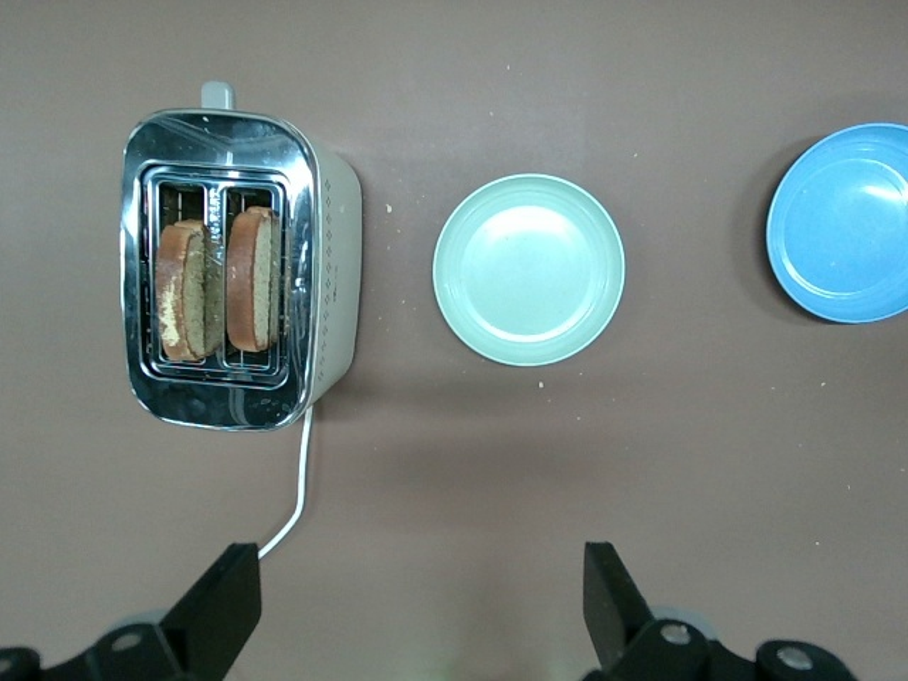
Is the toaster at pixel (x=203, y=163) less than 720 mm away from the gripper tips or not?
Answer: yes
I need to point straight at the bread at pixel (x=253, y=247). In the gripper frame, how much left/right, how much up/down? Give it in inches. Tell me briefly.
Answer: Go 5 in to the left and 4 in up.
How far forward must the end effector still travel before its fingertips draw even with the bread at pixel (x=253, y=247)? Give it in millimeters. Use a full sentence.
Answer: The remaining forward travel before the fingers are even with the bread at pixel (x=253, y=247) is 223 mm.
